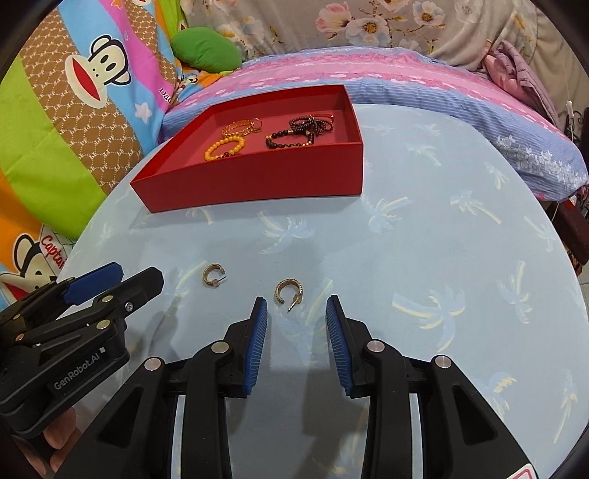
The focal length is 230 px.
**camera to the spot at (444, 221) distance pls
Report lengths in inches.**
Approximately 6.2 inches.

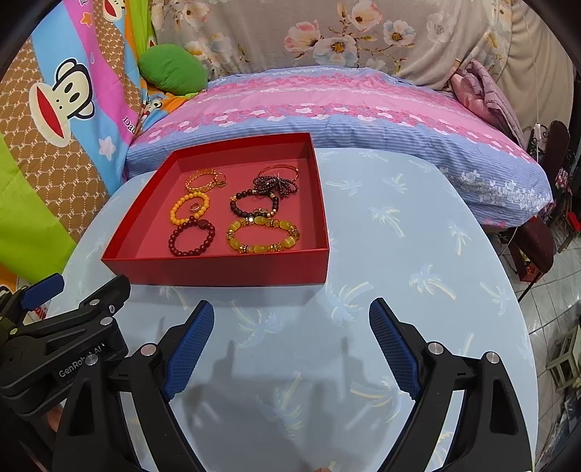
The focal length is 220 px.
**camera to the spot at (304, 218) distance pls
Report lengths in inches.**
Approximately 10.4 inches.

